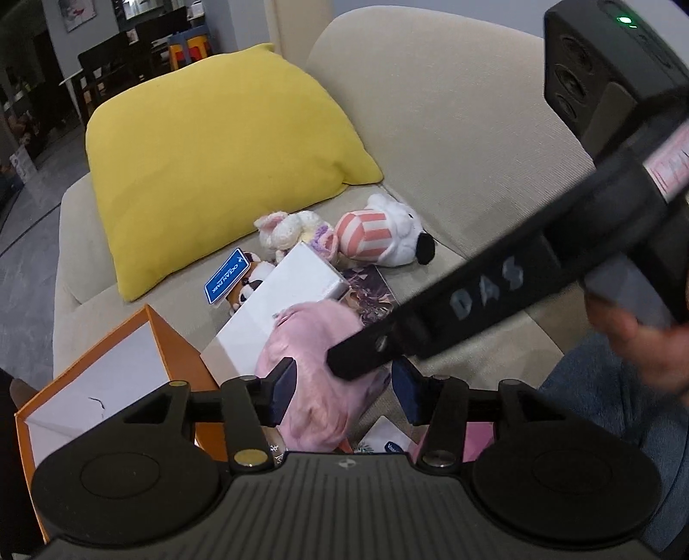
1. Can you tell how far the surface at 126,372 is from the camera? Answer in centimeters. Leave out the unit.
25.3
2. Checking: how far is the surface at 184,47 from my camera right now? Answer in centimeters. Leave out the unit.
173.9
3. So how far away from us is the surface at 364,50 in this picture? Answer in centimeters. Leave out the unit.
46.5
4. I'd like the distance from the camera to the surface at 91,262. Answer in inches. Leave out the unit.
17.3
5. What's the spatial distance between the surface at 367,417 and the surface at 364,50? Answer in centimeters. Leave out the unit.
57.2
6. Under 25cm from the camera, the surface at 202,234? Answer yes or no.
no
